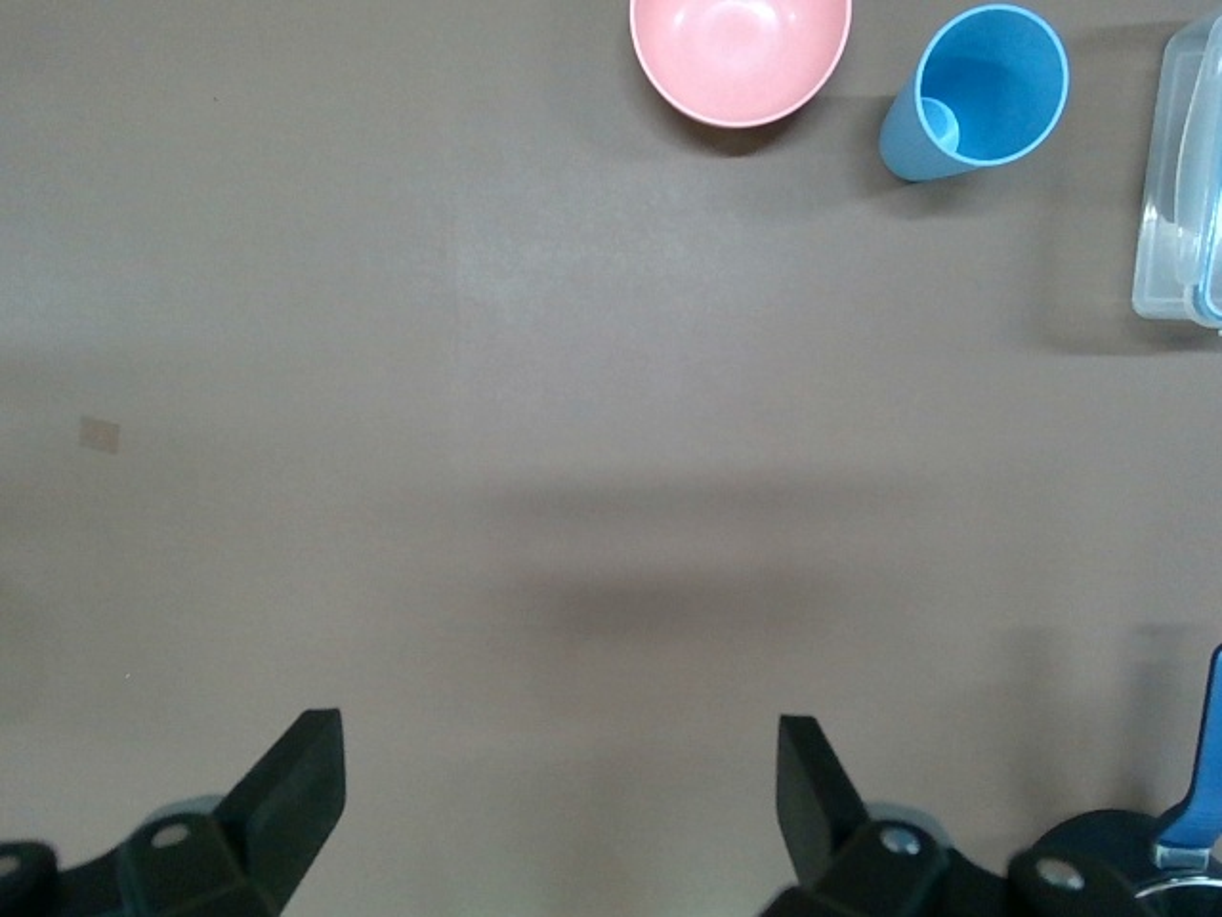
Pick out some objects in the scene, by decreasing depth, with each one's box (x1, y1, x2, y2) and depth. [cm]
pink bowl: [630, 0, 852, 128], 49.0 cm
clear plastic container: [1132, 11, 1222, 329], 46.5 cm
blue plastic cup: [880, 4, 1069, 181], 45.0 cm

